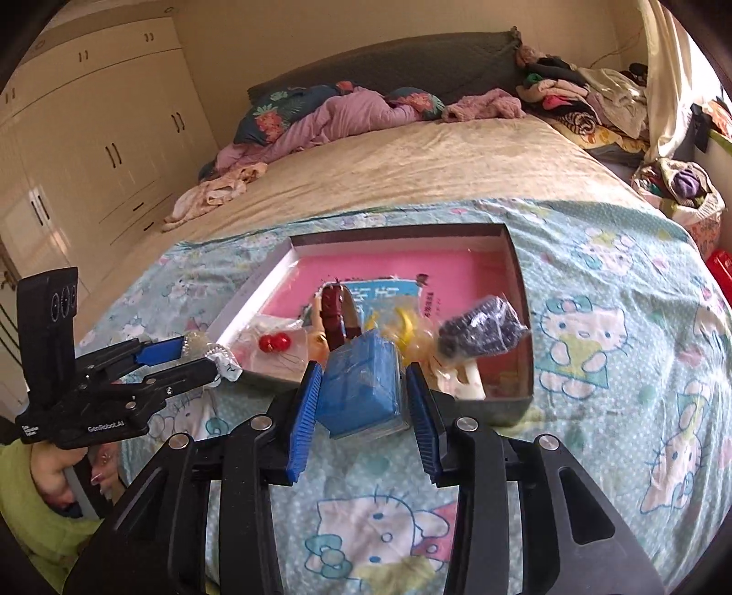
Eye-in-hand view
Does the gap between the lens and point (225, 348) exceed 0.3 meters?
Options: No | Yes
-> No
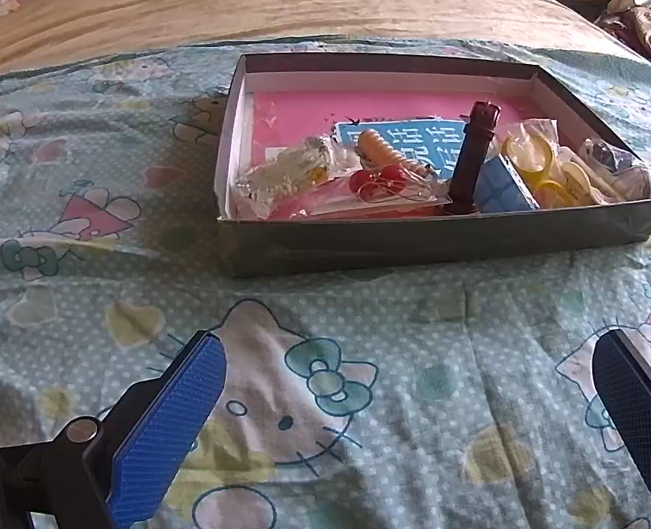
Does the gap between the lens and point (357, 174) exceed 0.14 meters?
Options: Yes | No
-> Yes
